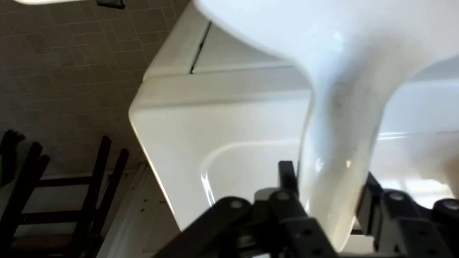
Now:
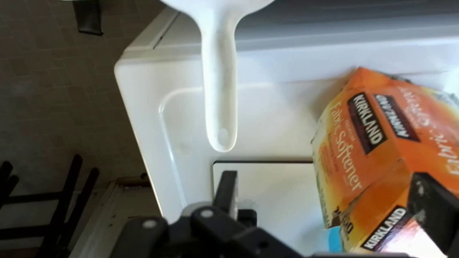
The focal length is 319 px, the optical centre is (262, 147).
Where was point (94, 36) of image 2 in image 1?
[115, 10]
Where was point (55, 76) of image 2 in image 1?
[77, 53]
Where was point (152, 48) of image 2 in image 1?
[189, 71]
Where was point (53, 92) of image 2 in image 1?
[76, 70]
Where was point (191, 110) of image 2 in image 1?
[252, 170]
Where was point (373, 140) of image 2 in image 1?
out of view
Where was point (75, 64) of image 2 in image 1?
[97, 40]
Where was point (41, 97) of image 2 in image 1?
[64, 76]
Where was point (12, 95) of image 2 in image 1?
[35, 74]
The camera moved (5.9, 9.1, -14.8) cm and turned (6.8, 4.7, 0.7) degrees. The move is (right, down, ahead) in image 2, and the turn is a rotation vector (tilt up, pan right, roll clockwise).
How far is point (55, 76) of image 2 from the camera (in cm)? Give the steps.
Match in image 1: (77, 53)
Lens distortion: small
Corrected for the turn = (77, 53) rotated by (-6.8, -4.7, -0.7) degrees = (45, 92)
Shift in y = 92 − 76 = 16 px
Pixels from centre = 92 − 147 = -55 px
Depth = (focal length × move down − pixels from centre × move ahead) ÷ shift = (319 × 9.1 − (-55) × (-14.8)) ÷ 16 = (2902.9 − 814) ÷ 16 = 2088.9 ÷ 16 = 130.6 cm
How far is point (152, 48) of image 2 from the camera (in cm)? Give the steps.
Match in image 1: (189, 71)
Lens distortion: small
Corrected for the turn = (189, 71) rotated by (-6.8, -4.7, -0.7) degrees = (162, 110)
Shift in y = 110 − 48 = 62 px
Pixels from centre = 110 − 147 = -37 px
Depth = (focal length × move down − pixels from centre × move ahead) ÷ shift = (319 × 9.1 − (-37) × (-14.8)) ÷ 62 = (2902.9 − 547.6) ÷ 62 = 2355.3 ÷ 62 = 38.0 cm
